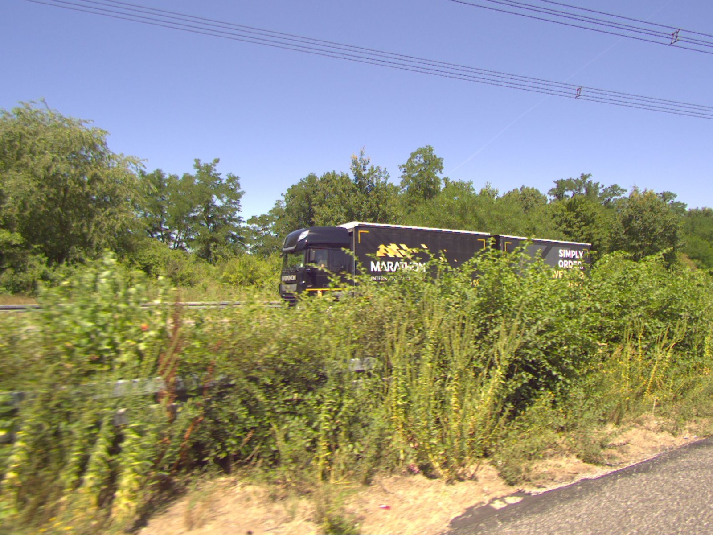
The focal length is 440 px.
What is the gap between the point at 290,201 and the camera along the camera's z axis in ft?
191

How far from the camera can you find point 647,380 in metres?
4.92

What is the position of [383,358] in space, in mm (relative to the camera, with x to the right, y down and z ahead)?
(209, 687, 3438)

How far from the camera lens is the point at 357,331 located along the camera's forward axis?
3748 mm

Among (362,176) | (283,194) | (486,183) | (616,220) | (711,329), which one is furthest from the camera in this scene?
(283,194)

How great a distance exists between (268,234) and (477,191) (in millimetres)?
25298

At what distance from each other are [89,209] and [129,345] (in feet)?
96.6

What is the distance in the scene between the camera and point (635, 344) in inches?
209

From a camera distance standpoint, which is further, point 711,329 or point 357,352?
point 711,329

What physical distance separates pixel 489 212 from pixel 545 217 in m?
8.78

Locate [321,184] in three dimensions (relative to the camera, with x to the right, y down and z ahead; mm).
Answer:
(-4557, -10420, 57513)

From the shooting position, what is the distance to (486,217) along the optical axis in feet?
115

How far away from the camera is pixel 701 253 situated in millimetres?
68821

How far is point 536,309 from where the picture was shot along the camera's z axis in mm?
4638

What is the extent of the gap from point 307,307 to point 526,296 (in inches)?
82.7

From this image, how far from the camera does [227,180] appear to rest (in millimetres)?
40225

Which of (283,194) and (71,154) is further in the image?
(283,194)

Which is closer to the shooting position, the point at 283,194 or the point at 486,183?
the point at 486,183

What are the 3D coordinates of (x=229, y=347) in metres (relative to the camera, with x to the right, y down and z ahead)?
(-0.97, 0.58, 3.34)

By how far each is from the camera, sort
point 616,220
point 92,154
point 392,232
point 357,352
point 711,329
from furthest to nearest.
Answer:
1. point 616,220
2. point 92,154
3. point 392,232
4. point 711,329
5. point 357,352

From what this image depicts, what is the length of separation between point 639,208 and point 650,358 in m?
54.0

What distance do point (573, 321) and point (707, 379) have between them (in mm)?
2350

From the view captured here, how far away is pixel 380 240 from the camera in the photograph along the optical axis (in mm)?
18717
